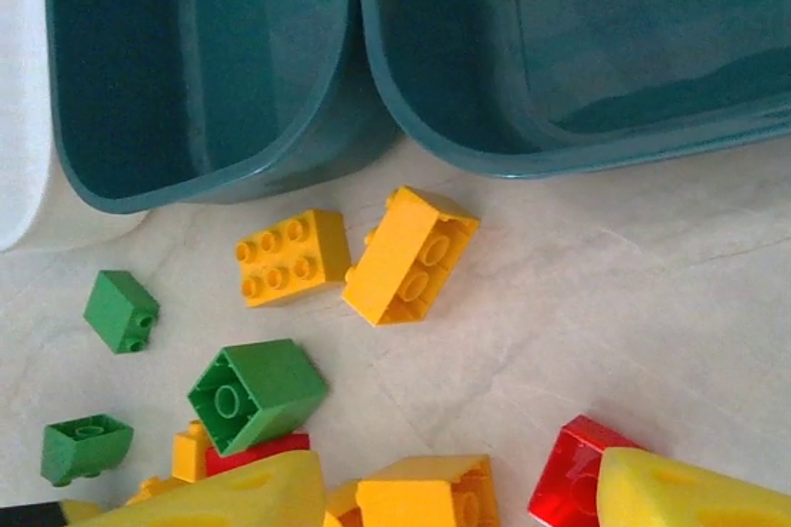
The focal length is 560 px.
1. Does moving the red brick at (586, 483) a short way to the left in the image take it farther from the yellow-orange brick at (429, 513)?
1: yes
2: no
2: no
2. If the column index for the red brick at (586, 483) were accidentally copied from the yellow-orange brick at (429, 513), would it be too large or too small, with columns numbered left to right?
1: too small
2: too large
1: too small
